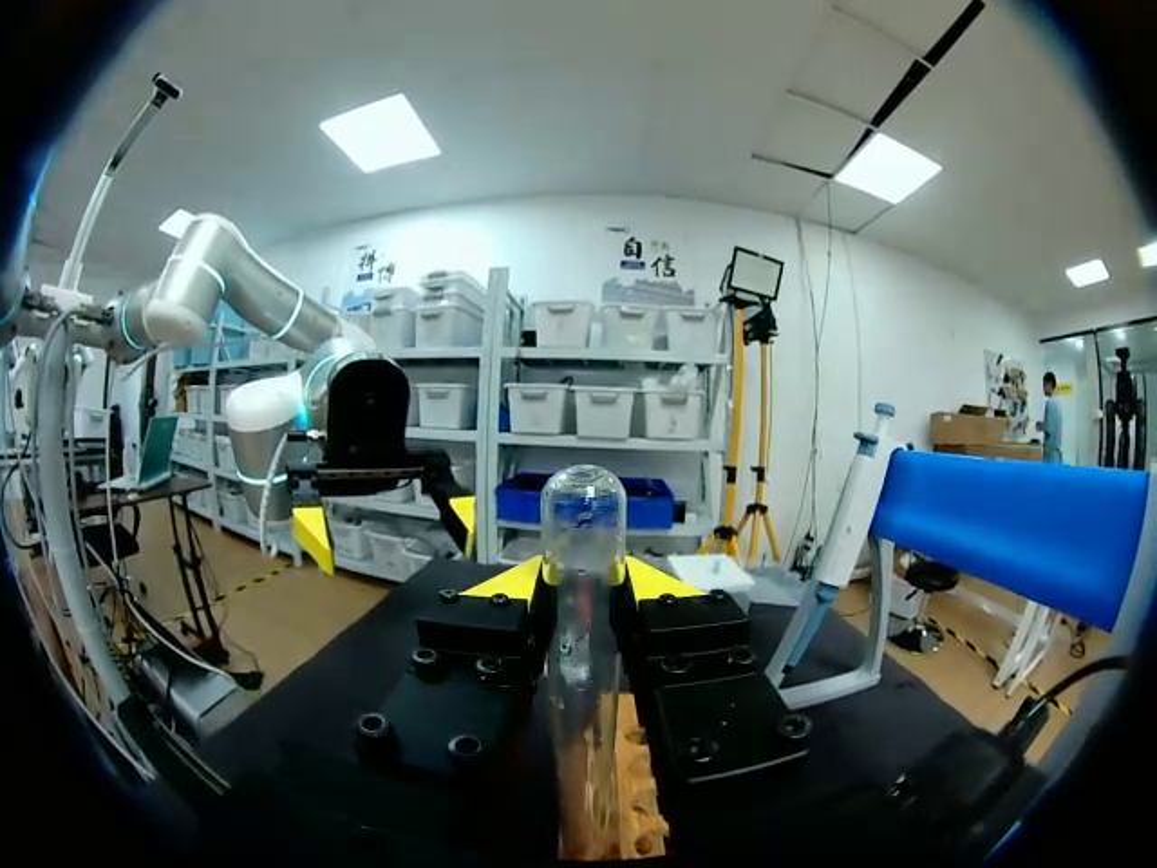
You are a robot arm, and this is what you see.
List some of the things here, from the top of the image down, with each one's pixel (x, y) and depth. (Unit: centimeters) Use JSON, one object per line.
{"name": "white storage bin", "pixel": [440, 286], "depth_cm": 183.8}
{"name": "white storage bin", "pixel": [557, 322], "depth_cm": 179.1}
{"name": "white storage bin", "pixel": [447, 324], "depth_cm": 184.2}
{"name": "white plastic container", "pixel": [624, 326], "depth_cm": 181.8}
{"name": "white plastic container", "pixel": [393, 328], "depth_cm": 186.6}
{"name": "white storage bin", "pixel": [689, 330], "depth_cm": 178.5}
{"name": "white storage bin", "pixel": [442, 405], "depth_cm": 188.4}
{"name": "white storage bin", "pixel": [534, 407], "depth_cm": 177.0}
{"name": "white storage bin", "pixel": [604, 413], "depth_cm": 172.5}
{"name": "white storage bin", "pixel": [669, 415], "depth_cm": 173.1}
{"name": "white storage bin", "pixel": [463, 474], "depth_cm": 193.9}
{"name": "blue plastic bin", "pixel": [517, 500], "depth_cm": 177.6}
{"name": "yellow tripod", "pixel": [756, 516], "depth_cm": 182.5}
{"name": "white storage bin", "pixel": [348, 537], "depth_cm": 191.5}
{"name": "white storage bin", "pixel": [385, 547], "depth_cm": 182.9}

